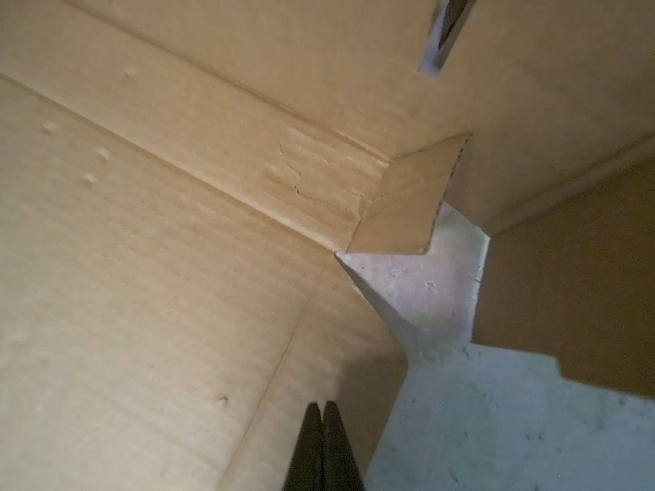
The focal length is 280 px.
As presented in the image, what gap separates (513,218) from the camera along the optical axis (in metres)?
0.118

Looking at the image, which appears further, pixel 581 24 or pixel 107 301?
pixel 107 301

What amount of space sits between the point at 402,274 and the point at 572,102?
0.258ft

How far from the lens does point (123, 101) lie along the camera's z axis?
0.137 metres

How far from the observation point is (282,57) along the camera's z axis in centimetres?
11.7

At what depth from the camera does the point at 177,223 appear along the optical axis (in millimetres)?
127

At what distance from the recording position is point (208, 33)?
126 millimetres

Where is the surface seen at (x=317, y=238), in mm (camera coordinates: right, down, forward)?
(-5, -2, 129)

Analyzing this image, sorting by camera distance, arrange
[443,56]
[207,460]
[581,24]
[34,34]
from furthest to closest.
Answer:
[34,34]
[207,460]
[443,56]
[581,24]

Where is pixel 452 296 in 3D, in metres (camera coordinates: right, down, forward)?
(0.058, 0.023, 0.131)

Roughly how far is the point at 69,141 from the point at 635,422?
0.940ft

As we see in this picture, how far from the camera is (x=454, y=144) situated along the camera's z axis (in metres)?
0.102

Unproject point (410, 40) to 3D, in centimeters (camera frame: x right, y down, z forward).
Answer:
(2.5, -5.7, 8.7)

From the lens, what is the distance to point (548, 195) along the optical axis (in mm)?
101

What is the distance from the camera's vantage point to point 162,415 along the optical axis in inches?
4.43

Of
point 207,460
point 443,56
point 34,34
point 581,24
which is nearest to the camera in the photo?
point 581,24

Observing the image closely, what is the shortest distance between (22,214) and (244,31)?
0.128 metres

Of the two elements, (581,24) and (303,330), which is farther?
(303,330)

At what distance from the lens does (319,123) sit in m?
0.137

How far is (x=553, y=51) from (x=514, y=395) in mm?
122

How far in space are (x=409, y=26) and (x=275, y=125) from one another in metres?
0.072

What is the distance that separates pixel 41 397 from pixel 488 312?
194 millimetres

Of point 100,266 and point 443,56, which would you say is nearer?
point 443,56
